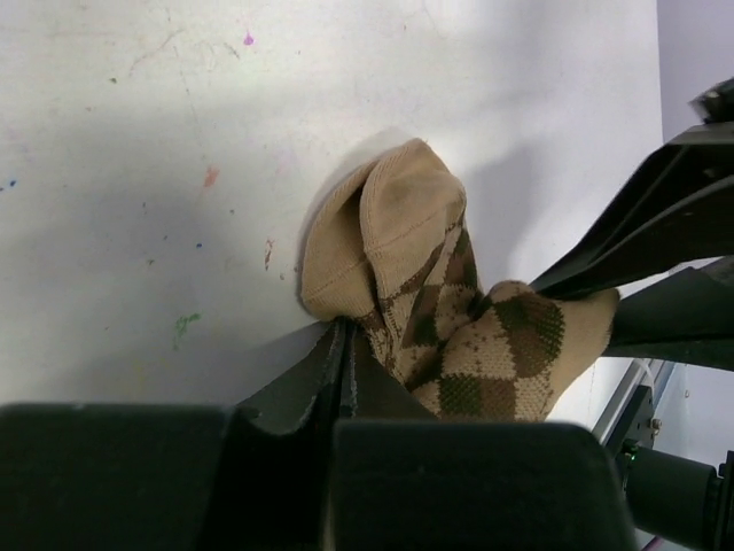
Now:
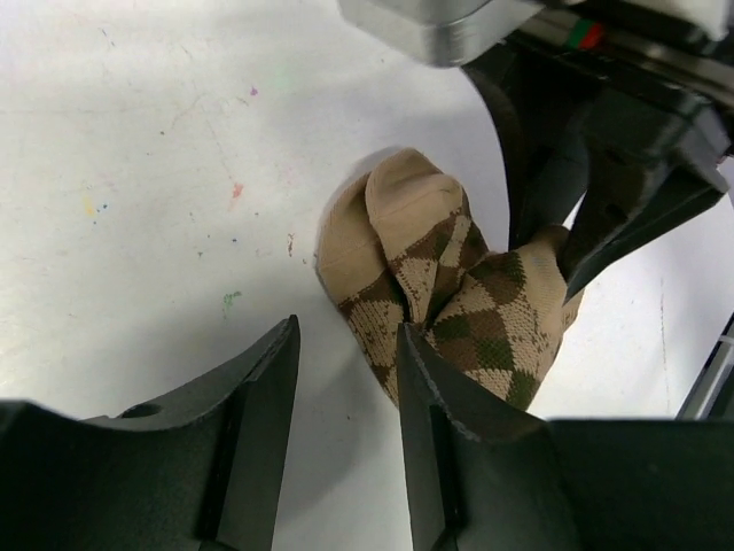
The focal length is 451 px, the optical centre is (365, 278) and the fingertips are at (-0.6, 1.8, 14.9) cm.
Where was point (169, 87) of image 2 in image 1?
[130, 11]
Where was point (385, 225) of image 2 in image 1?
[384, 258]
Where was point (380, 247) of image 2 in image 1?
[371, 275]
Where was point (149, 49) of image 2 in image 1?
out of view
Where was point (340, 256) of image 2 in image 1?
[328, 282]
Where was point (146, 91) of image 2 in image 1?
[94, 10]
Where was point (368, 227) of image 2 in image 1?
[360, 248]
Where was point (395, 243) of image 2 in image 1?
[391, 280]
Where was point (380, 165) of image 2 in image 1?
[382, 167]
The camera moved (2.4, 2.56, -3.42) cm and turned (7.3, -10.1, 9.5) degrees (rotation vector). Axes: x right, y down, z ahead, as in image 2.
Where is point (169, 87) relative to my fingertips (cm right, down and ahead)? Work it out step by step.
Same point in image 1: (130, 11)
Lens distortion: small
With the camera's turn undone = (130, 11) rotated by (-7.3, 10.1, -9.5) degrees = (203, 130)
Disparity in y = 130 - 87 = 43 px
Pixels from centre = 130 - 278 = -148 px
Depth = (focal length · move down - pixels from centre · move ahead) / disparity = (451 · 2.56 - (-148) · (-3.42)) / 43 = (1154.56 - 506.16) / 43 = 648.4 / 43 = 15.1 cm
Right of the camera = (x - centre x) · depth / focal length = (169 - 365) · 15.1 / 451 = -6.6 cm
Down from the camera = (y - centre y) · depth / focal length = (87 - 278) · 15.1 / 451 = -6.4 cm
Offset = (right, down, depth) - fingertips = (-6.6, -6.4, 15.1) - (-0.6, 1.8, 14.9) = (-6.0, -8.2, 0.2) cm
Between the fingers? no
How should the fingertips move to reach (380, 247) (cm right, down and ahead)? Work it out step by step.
Same point in image 1: (371, 275)
Lens distortion: small
With the camera's turn undone = (371, 275) rotated by (-7.3, 10.1, -9.5) degrees = (456, 325)
Disparity in y = 325 - 247 = 78 px
Pixels from centre = 325 - 278 = 47 px
Depth = (focal length · move down - pixels from centre · move ahead) / disparity = (451 · 2.56 - 47 · (-3.42)) / 78 = (1154.56 - (-160.74)) / 78 = 1315.3 / 78 = 16.9 cm
Right of the camera = (x - centre x) · depth / focal length = (380 - 365) · 16.9 / 451 = 0.6 cm
Down from the camera = (y - centre y) · depth / focal length = (247 - 278) · 16.9 / 451 = -1.2 cm
Offset = (right, down, depth) - fingertips = (0.6, -1.2, 16.9) - (-0.6, 1.8, 14.9) = (1.2, -3.0, 2.0) cm
Between the fingers? no
